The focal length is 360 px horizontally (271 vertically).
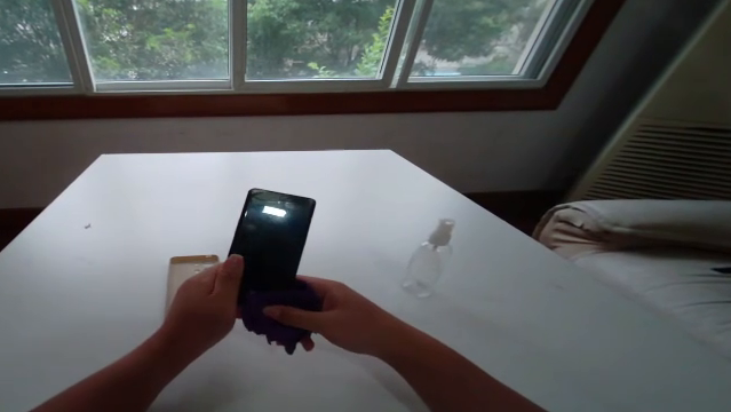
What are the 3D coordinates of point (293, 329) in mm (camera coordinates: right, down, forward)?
(-65, 156, 331)

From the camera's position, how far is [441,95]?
7.341 feet

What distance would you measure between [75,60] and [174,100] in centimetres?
49.2

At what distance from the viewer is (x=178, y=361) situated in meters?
0.266

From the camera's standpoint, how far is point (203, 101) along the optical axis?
1.713 meters

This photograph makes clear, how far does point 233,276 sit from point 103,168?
830 millimetres

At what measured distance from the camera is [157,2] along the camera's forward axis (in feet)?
19.764

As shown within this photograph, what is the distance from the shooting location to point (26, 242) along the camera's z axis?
1.472 ft

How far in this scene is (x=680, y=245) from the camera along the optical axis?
154.3 centimetres

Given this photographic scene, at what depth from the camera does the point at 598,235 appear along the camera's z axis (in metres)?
1.670

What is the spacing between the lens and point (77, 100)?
54.10 inches

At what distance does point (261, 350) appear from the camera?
1.239ft

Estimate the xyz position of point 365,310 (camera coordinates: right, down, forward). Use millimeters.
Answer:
(0, 128, 344)

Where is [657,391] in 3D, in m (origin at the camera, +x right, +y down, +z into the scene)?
(0.300, 0.275, 0.522)

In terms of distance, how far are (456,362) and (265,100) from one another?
1.885m

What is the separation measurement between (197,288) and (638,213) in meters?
1.631
